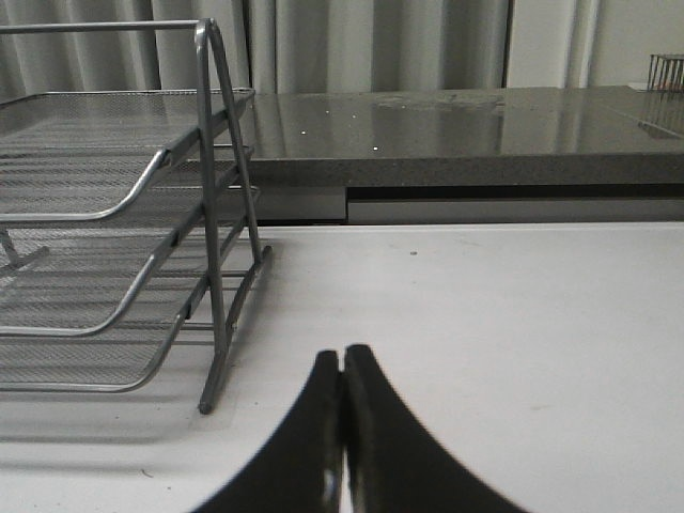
| distance camera to pixel (86, 218) | 314 millimeters. |
| real distance pixel (241, 104) to pixel (503, 40) | 798 millimeters. |
| est. distance pixel (224, 447) to pixel (450, 91) | 968 millimeters. |
| distance from camera to pixel (503, 40) | 1119 millimeters. |
